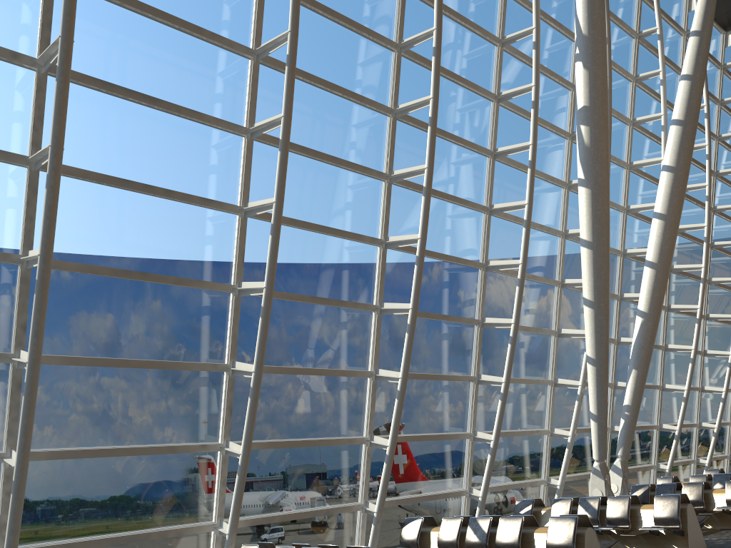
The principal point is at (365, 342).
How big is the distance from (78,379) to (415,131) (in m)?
7.00

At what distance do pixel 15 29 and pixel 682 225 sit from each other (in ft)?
54.2

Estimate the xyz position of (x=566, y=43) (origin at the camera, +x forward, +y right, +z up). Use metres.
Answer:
(14.08, 4.50, 6.68)

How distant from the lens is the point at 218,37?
8.54 metres

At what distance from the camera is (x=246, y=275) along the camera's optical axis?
9048 millimetres

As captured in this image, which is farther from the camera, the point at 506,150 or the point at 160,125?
the point at 506,150

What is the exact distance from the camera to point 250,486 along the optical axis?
9.22 m

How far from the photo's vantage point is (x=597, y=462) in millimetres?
12655

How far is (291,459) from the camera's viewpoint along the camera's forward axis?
31.7 ft

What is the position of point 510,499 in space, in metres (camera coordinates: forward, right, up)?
(13.36, 3.07, -3.33)

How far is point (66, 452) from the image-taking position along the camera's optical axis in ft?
24.5

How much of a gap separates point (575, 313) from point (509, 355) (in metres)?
3.82

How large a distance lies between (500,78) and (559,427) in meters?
7.68

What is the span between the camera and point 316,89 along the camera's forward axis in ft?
31.9

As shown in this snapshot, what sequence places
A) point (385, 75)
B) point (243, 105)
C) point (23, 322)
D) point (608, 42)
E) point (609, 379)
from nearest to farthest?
1. point (23, 322)
2. point (243, 105)
3. point (385, 75)
4. point (608, 42)
5. point (609, 379)

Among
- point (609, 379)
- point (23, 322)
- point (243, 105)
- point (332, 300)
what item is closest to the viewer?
point (23, 322)

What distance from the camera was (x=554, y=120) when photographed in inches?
547

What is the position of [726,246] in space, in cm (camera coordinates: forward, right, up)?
(1915, 1098, 292)

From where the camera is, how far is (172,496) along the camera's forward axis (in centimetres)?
844

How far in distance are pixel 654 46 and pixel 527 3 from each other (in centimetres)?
565

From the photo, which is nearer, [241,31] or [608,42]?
[241,31]

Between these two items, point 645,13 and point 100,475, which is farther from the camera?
point 645,13

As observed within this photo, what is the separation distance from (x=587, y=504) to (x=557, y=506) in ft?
1.95
